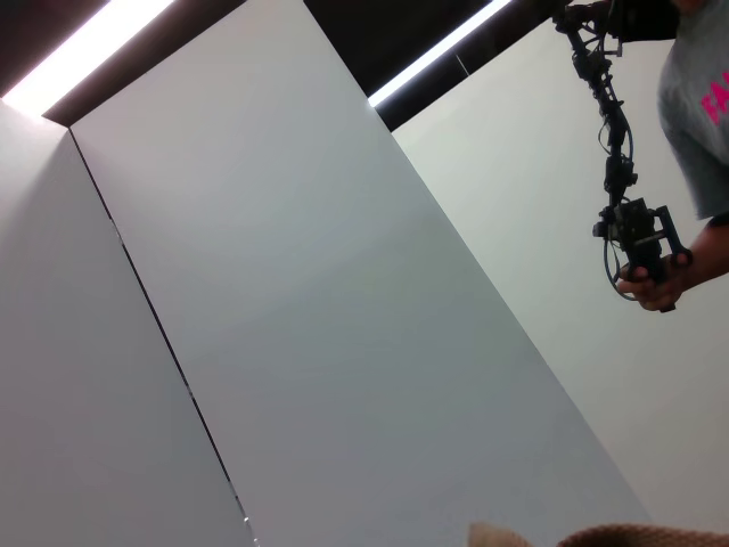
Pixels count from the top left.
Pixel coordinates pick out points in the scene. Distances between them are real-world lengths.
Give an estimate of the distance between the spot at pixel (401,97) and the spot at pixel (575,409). 1925 millimetres.
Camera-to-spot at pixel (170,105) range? 1007 millimetres.
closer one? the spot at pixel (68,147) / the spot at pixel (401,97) The spot at pixel (68,147).
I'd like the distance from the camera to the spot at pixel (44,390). 671 millimetres.
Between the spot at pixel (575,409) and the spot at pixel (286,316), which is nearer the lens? The spot at pixel (575,409).
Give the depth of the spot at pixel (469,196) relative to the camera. 1641 millimetres.
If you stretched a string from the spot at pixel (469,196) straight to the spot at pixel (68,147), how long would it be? 925 millimetres.
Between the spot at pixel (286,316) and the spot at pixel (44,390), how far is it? 305 millimetres.
